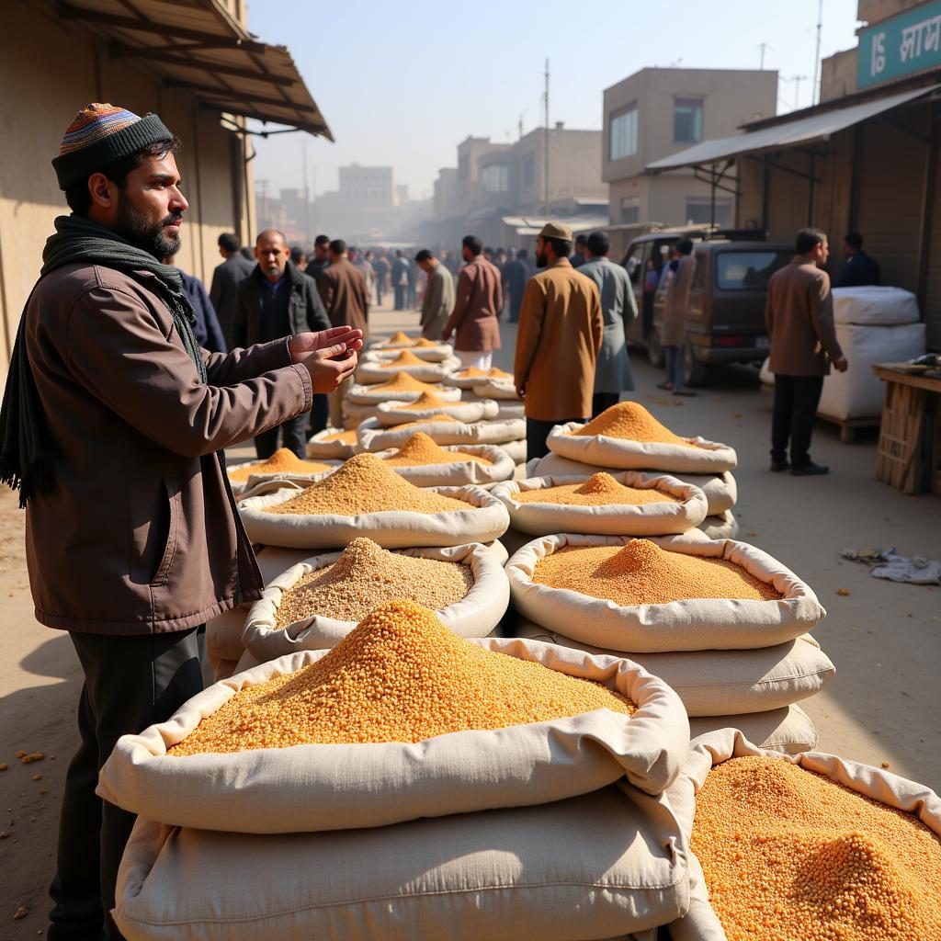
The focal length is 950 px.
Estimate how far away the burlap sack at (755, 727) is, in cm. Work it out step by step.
Endpoints: (692, 739), (813, 723)
Physical size ≈ 34.3 cm
Size in the image = √((813 − 692)² + (739 − 723)²) = 122 px
Depth = focal length × physical size / size in the image = 950 × 34.3 / 122 = 267.1 cm
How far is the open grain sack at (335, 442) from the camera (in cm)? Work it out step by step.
Endpoints: (307, 443), (358, 445)
Physical size ≈ 27.4 cm
Size in the image = √((358 − 307)² + (445 − 443)²) = 51 px
Depth = focal length × physical size / size in the image = 950 × 27.4 / 51 = 510.4 cm
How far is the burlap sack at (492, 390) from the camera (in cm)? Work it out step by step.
Endpoints: (472, 391), (517, 394)
Physical size ≈ 31.5 cm
Size in the image = √((517 − 472)² + (394 − 391)²) = 45 px
Depth = focal length × physical size / size in the image = 950 × 31.5 / 45 = 665.0 cm
